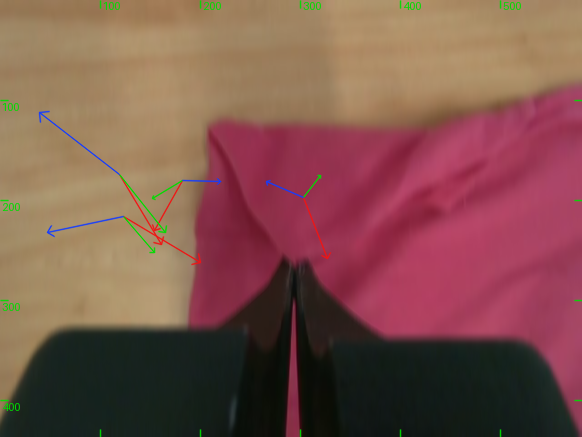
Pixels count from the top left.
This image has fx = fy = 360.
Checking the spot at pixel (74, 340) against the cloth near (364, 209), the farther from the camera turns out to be the cloth near (364, 209).
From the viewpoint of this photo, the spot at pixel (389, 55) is 0.201 m away.
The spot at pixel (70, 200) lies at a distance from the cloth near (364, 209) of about 0.153 m.
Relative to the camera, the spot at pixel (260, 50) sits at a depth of 0.190 m.
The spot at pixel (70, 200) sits 0.180 m from the camera.
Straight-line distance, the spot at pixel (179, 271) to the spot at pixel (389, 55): 0.168 m.
